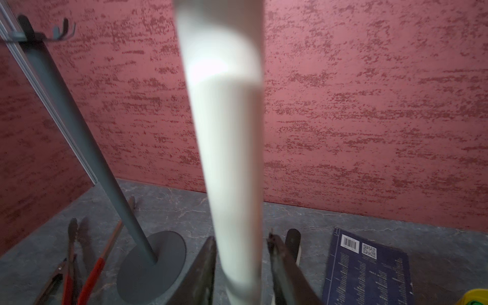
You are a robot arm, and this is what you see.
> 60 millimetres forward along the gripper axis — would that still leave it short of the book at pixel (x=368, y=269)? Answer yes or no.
yes
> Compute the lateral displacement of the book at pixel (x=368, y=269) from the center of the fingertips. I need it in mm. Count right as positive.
247
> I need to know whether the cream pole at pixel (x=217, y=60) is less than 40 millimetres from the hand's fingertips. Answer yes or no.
no
